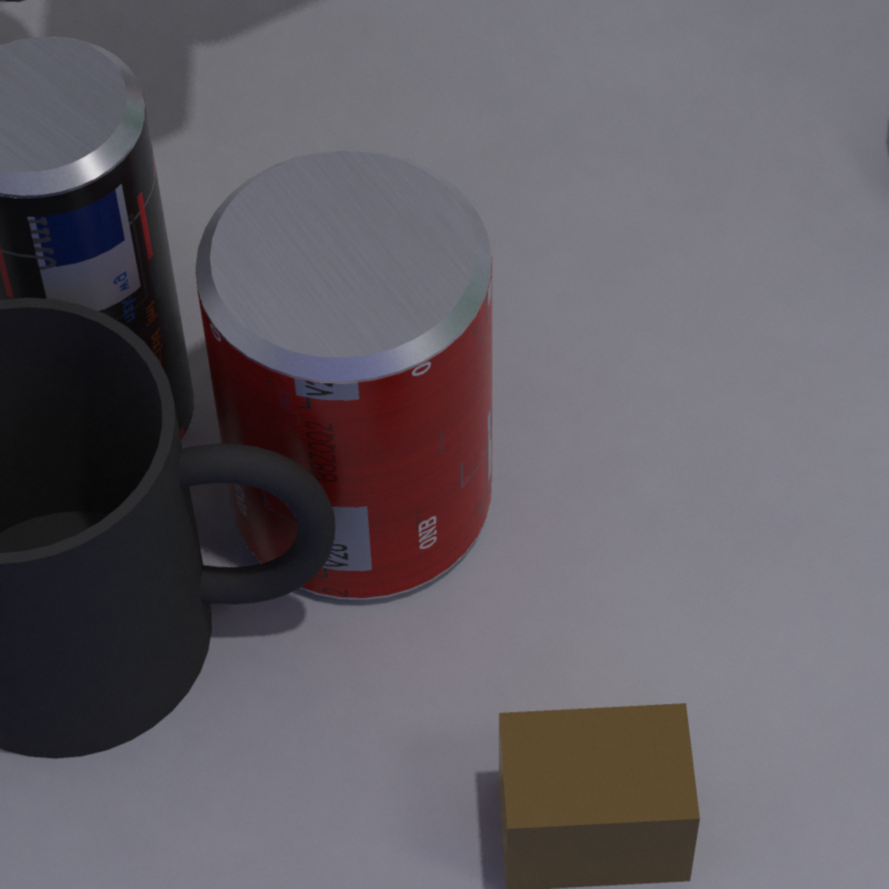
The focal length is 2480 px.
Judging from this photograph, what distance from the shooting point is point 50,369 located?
643 millimetres

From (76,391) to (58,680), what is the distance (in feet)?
0.25

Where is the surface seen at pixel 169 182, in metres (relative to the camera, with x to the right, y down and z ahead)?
(-0.086, -0.082, 0.773)

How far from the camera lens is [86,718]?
644mm

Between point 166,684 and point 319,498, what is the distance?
7.2 centimetres

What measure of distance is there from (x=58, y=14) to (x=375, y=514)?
25.7 cm

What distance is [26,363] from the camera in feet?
2.10

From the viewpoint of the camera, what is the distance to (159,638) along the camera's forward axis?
636 mm

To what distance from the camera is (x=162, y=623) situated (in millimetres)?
633

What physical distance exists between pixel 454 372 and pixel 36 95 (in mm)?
124

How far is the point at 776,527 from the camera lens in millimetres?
697

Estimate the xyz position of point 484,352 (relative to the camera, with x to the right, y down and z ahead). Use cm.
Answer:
(1.0, -2.3, 62.9)

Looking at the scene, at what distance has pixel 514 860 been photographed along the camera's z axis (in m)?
0.62

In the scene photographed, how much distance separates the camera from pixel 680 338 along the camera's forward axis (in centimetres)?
73.5

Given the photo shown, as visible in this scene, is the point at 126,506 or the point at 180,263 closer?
the point at 126,506

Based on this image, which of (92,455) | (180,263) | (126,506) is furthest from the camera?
(180,263)

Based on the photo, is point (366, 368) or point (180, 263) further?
point (180, 263)
